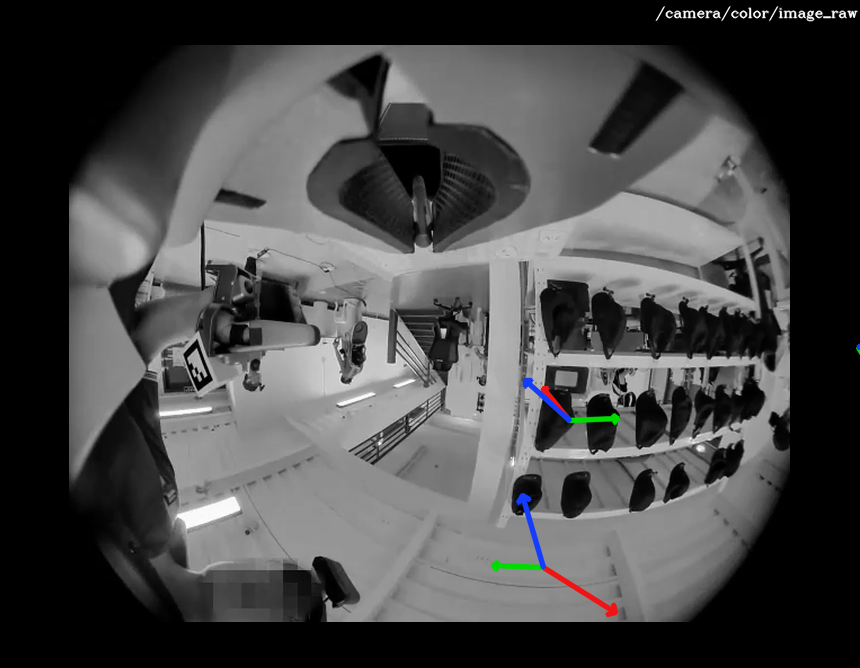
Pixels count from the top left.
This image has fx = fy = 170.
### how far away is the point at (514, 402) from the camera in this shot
around 1.07 m

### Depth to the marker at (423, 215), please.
around 0.10 m

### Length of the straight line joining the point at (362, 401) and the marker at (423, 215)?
around 5.01 m

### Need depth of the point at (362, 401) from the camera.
around 4.35 m

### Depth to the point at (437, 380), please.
around 5.83 m

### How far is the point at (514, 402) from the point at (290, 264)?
around 2.92 m

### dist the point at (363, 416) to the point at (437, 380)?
around 2.85 m

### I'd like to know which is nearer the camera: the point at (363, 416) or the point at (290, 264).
the point at (290, 264)

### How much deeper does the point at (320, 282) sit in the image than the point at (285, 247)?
around 0.92 m

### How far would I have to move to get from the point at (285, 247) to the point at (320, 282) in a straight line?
around 0.94 m

